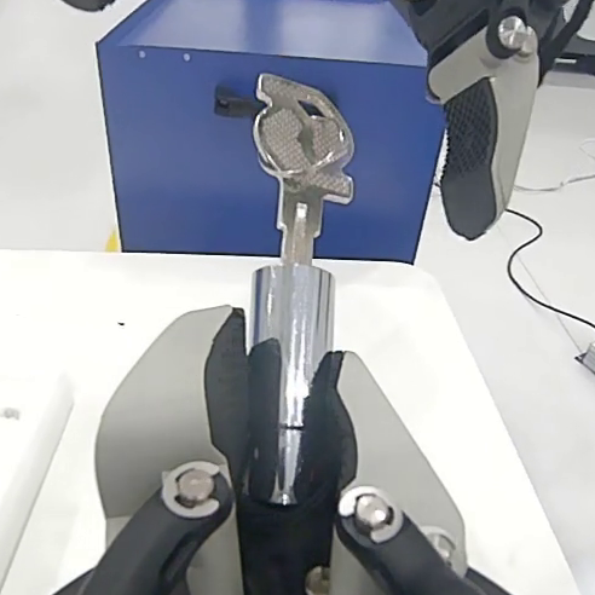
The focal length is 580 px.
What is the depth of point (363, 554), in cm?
8.0
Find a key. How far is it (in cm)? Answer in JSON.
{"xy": [301, 136], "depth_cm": 14.1}
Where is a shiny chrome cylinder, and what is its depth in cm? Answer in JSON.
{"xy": [290, 295], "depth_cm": 11.8}
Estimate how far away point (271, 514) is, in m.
0.106
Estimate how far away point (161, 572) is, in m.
0.076
